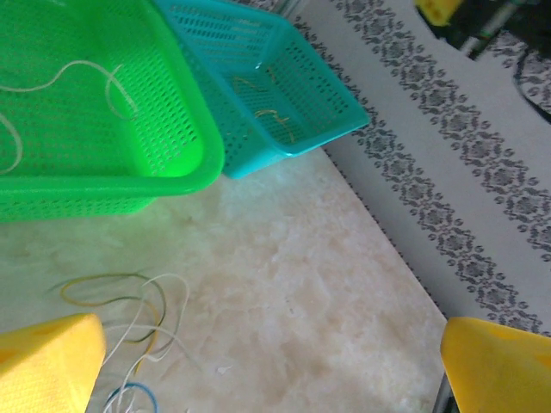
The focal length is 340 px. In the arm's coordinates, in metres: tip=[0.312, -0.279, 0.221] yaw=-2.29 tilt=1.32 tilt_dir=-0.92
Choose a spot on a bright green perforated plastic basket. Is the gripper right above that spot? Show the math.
Bright green perforated plastic basket: at (92, 163)
Where the gripper would land: below the image
Gap right in the image ≈ -0.072 m
Gap up in the image ≈ 0.219 m
Image right, in the arm's axes = (cos(yaw), sin(yaw)) = (cos(-2.29), sin(-2.29)) = (-0.659, -0.752)
Image up, in the arm's axes = (-sin(yaw), cos(yaw)) = (0.752, -0.659)
Move = gap right · image right + gap up · image up = -0.072 · (-0.659, -0.752) + 0.219 · (0.752, -0.659) = (0.212, -0.090) m
Goal = tip + move = (0.312, -0.279) + (0.212, -0.090) = (0.524, -0.369) m
Distance to move = √(0.212² + (-0.090)²) = 0.230 m
Lined up (within 0.02 m)? 0.230 ≥ 0.02, so no
